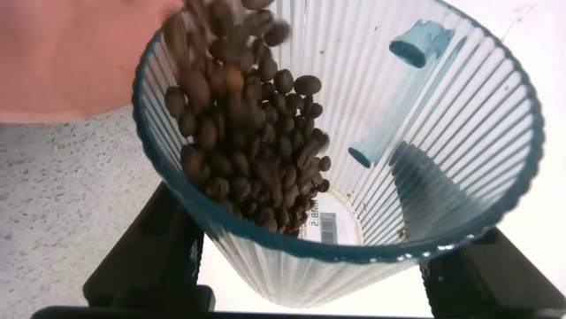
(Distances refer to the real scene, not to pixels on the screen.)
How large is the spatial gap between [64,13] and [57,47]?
16mm

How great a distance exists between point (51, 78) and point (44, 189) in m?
0.139

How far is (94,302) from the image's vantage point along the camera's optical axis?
62 millimetres

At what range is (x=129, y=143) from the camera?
237mm

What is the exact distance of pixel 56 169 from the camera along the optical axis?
180 mm

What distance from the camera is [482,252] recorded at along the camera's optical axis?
7.6 centimetres

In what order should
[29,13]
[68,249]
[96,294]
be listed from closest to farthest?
[96,294] < [29,13] < [68,249]

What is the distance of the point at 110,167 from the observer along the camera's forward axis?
0.231 m

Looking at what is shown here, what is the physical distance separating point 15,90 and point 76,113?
0.042 feet

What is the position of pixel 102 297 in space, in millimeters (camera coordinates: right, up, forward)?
(-39, -29, 62)

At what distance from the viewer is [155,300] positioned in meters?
0.062

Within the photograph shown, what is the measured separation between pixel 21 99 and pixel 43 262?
0.714 ft

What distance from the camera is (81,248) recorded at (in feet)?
0.856

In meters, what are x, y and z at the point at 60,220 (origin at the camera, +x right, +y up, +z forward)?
(-0.164, -0.043, 0.212)

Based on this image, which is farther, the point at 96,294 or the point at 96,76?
the point at 96,76

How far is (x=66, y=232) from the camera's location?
0.227 metres

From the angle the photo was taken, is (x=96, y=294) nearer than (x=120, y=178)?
Yes

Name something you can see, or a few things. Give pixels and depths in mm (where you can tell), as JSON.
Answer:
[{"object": "pink bowl", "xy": [61, 53], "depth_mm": 87}, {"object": "cup", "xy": [424, 159]}]
